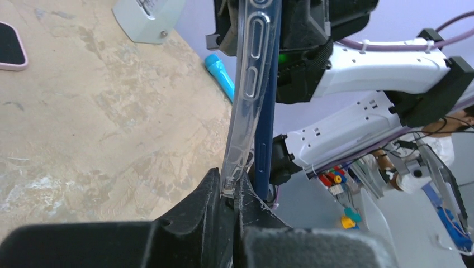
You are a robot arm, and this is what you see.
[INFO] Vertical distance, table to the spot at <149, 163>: 0 millimetres
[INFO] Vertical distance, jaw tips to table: 251 millimetres
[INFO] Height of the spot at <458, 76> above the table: 418 millimetres
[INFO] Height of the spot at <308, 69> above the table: 297 millimetres
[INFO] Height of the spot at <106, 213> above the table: 0 millimetres
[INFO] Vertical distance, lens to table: 345 millimetres
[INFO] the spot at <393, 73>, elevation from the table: 363 millimetres
